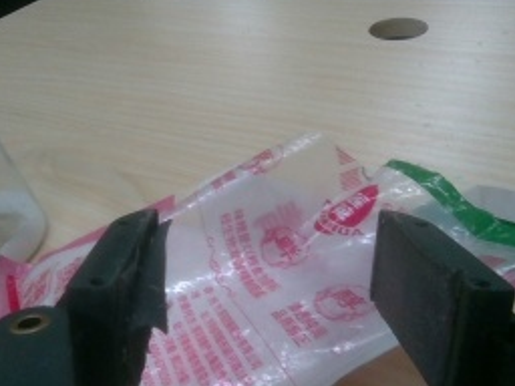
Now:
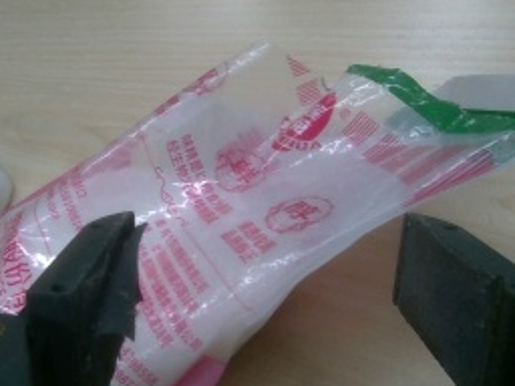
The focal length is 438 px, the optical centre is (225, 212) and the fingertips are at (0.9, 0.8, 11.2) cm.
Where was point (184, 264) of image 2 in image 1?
[236, 338]
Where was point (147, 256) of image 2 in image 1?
[196, 322]
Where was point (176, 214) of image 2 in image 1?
[222, 282]
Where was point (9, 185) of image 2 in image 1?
[43, 222]
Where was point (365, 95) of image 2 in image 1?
[404, 191]
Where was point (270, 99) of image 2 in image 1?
[316, 183]
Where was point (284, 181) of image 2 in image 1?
[327, 265]
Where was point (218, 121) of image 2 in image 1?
[268, 199]
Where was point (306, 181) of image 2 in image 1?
[350, 269]
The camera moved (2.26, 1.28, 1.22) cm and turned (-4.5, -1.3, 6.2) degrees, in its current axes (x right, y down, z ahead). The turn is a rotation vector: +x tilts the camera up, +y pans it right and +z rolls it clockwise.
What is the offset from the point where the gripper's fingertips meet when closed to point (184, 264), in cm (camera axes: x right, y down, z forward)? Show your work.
Match in image 1: (236, 338)
Lens distortion: small
With the camera's turn undone = (236, 338) rotated by (4.5, 1.3, -6.2) degrees = (257, 299)
Disparity in x = 257 - 184 = 73 px
Pixels from centre = 257 - 225 = 32 px
Depth = (focal length · move right - pixels from centre · move ahead) / disparity = (438 · 2.26 - 32 · 1.22) / 73 = (989.88 - 39.04) / 73 = 950.84 / 73 = 13.0 cm
Right of the camera = (x - centre x) · depth / focal length = (184 - 225) · 13.0 / 438 = -1.2 cm
Down from the camera = (y - centre y) · depth / focal length = (264 - 212) · 13.0 / 438 = 1.5 cm
From the fingertips = (right, down, depth) - fingertips = (-1.2, 1.5, 13.0) - (0.9, 0.8, 11.2) = (-2.1, 0.7, 1.8) cm
Between the fingers? maybe
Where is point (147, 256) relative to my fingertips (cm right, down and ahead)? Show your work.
Match in image 1: (196, 322)
Lens distortion: small
With the camera's turn undone = (196, 322) rotated by (4.5, 1.3, -6.2) degrees = (216, 288)
Disparity in x = 216 - 147 = 69 px
Pixels from centre = 216 - 225 = -9 px
Depth = (focal length · move right - pixels from centre · move ahead) / disparity = (438 · 2.26 - (-9) · 1.22) / 69 = (989.88 - (-10.98)) / 69 = 1000.86 / 69 = 14.5 cm
Right of the camera = (x - centre x) · depth / focal length = (147 - 225) · 14.5 / 438 = -2.6 cm
Down from the camera = (y - centre y) · depth / focal length = (256 - 212) · 14.5 / 438 = 1.5 cm
From the fingertips = (right, down, depth) - fingertips = (-2.6, 1.5, 14.5) - (0.9, 0.8, 11.2) = (-3.5, 0.7, 3.3) cm
Between the fingers? no
